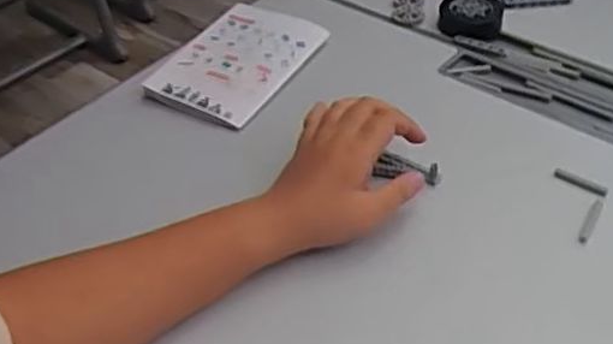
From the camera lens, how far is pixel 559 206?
1.741 ft

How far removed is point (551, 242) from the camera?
511 mm

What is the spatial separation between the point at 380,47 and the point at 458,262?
271 mm

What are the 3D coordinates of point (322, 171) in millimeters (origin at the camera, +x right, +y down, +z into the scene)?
(11, 0, 513)

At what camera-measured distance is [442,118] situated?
61.5cm

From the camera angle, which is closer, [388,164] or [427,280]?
[427,280]

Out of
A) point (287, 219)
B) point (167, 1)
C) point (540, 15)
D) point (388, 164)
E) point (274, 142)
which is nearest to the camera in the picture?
point (287, 219)

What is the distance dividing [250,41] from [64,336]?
0.35m

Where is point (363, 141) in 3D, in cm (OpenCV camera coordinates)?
(3.9, -2.1, 52.1)

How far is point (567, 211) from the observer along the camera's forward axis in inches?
20.76

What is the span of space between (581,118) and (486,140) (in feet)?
0.28

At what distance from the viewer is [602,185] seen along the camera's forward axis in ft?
1.79

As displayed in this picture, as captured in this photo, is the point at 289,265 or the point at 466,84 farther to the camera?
the point at 466,84

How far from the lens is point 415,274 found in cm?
50.3

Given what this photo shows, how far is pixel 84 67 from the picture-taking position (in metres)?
1.78

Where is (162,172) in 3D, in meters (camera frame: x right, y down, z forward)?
(-0.126, 0.000, 0.663)

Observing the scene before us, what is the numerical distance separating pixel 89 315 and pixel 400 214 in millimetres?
218

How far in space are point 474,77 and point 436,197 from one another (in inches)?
6.18

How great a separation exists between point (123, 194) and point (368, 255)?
0.26 m

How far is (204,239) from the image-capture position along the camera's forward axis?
1.579ft

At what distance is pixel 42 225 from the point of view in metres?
0.66

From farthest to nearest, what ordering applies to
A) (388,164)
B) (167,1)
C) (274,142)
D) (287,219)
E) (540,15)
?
(167,1), (540,15), (274,142), (388,164), (287,219)

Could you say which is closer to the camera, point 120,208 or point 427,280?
point 427,280
